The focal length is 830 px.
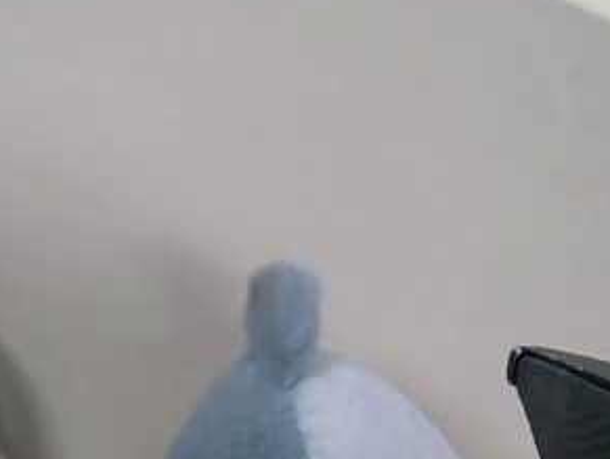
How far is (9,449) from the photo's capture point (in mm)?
201

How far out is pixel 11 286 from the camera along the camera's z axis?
0.233m

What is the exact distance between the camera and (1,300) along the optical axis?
0.751 feet

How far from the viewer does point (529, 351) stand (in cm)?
11.1
